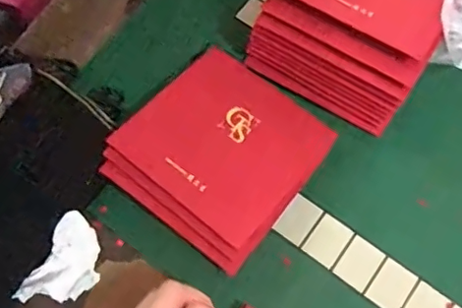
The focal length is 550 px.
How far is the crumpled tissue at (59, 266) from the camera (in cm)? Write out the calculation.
Endpoints: (78, 211), (22, 303)
Actual size: about 8.7 cm
Size in the image = sqrt((78 - 22)^2 + (303 - 211)^2) = 108 px
Depth = focal length * actual size / size in the image = 550 * 8.7 / 108 = 44.3 cm
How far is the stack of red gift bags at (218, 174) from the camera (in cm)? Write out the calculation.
Endpoints: (146, 103), (284, 210)
Actual size: about 14.8 cm
Size in the image = sqrt((284 - 146)^2 + (210 - 103)^2) = 175 px
Depth = focal length * actual size / size in the image = 550 * 14.8 / 175 = 46.5 cm
